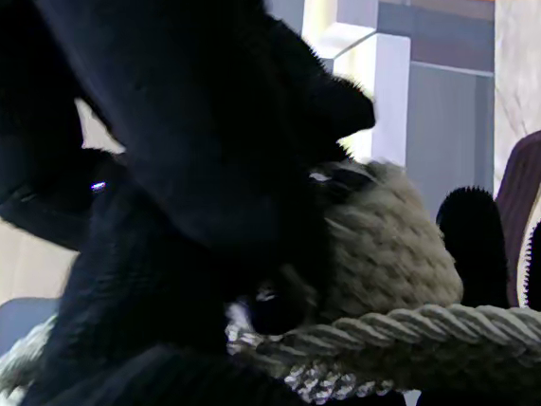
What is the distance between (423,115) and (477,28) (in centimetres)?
10.7

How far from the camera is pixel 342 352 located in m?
0.078

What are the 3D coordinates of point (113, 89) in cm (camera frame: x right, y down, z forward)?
(-1.7, -1.3, 6.1)

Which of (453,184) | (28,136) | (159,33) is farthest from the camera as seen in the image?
(453,184)

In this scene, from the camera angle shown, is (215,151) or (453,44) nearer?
(215,151)

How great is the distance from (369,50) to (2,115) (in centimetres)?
39.4

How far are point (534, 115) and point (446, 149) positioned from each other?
8.9 centimetres

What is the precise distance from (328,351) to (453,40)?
446 mm

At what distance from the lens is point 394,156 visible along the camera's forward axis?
434 mm

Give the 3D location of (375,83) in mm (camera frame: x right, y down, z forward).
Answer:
(94, -106, 446)

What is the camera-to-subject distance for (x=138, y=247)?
0.074m

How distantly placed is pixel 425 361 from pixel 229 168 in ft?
0.135

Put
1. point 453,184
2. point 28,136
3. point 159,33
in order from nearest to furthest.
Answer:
point 159,33, point 28,136, point 453,184

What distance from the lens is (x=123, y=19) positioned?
55 mm

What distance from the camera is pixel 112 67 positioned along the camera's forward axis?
0.059 m

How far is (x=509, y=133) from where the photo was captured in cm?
41.9

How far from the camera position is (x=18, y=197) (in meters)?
0.105

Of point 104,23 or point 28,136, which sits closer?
point 104,23

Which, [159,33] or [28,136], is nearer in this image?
[159,33]

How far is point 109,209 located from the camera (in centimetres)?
7.9

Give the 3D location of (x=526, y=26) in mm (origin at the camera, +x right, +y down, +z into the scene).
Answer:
(205, -142, 383)

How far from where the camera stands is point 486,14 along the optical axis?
18.22 inches

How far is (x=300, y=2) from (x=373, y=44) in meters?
0.074
